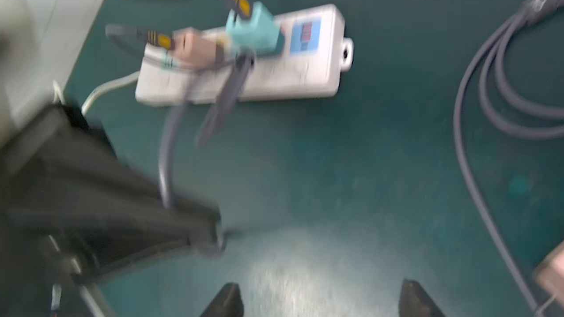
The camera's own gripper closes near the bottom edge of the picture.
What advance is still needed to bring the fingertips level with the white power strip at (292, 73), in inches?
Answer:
9.3
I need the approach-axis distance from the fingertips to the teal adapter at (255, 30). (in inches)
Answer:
9.0
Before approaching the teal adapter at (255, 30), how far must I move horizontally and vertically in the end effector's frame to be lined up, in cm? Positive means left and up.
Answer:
(6.0, 4.3)
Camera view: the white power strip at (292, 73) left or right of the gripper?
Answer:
left
